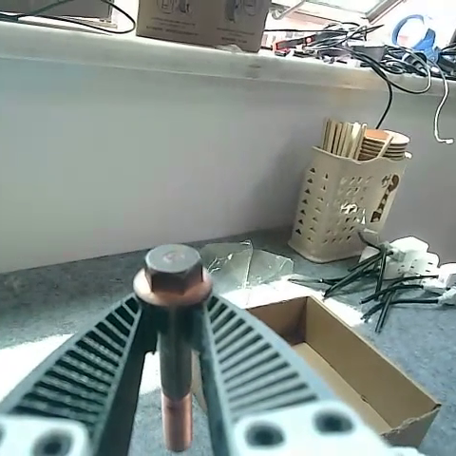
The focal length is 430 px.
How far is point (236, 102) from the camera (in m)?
0.568
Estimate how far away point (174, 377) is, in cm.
12.4
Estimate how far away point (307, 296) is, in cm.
44.1
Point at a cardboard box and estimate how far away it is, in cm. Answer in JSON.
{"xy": [394, 406], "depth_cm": 35.1}
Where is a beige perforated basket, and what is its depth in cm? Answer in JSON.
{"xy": [348, 194], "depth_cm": 59.5}
